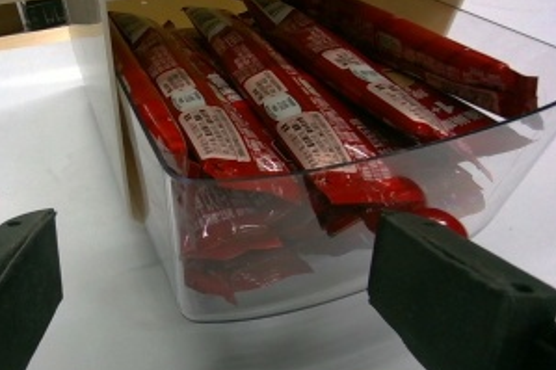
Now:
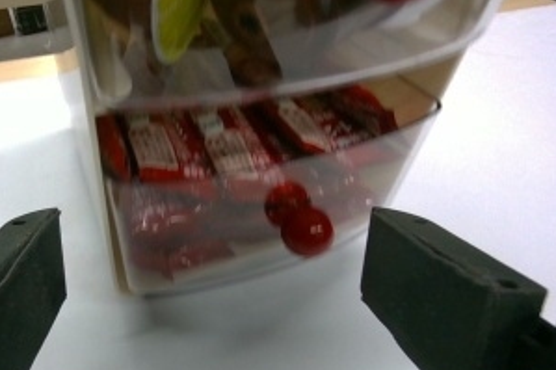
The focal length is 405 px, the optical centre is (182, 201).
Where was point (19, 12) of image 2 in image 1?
[28, 7]
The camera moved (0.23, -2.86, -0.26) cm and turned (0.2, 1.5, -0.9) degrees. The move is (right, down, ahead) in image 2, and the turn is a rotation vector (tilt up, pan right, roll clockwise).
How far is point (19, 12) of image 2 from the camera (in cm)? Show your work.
Match in image 1: (28, 7)
Lens distortion: small
With the camera's turn undone = (28, 7) rotated by (-0.2, -1.5, 0.9) degrees = (19, 4)
Disparity in y = 4 - 12 = -8 px, too small to triangulate
Estimated depth: about 196.9 cm
